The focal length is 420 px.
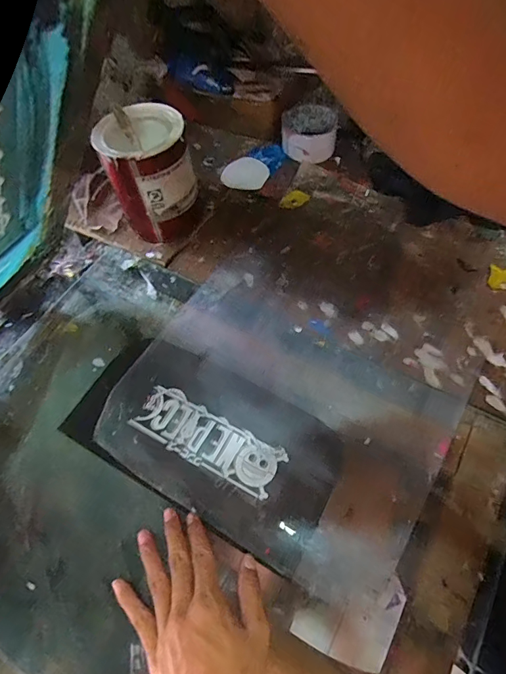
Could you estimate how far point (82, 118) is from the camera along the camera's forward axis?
624mm

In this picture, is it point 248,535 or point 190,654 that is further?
point 248,535

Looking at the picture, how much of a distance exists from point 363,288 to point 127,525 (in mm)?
375

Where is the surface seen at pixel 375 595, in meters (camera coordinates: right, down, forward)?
(0.104, 0.219, 0.352)

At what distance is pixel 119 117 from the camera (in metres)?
0.515

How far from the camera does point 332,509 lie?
395mm

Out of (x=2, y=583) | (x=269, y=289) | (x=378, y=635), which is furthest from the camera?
(x=269, y=289)

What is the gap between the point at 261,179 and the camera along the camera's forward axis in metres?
0.632

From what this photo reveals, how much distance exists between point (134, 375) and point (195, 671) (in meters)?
0.285

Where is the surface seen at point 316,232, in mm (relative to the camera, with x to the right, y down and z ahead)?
(89, -146, 583)

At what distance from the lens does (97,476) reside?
1.397ft

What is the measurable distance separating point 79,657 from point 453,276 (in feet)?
1.778

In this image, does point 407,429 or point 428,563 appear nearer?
point 428,563

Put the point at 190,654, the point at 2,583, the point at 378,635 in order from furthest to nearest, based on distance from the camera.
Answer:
the point at 2,583 > the point at 378,635 > the point at 190,654

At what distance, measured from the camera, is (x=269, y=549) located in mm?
371

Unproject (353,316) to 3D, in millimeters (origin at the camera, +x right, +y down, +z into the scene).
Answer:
(122, -25, 503)

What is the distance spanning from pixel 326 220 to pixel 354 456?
0.331 m

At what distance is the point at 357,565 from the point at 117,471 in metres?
0.246

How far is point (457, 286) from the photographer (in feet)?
1.662

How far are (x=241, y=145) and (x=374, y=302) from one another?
0.368 m

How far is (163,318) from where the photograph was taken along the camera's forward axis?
1.714 ft

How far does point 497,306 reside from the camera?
49.3 centimetres

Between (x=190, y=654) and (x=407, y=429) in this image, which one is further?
(x=407, y=429)
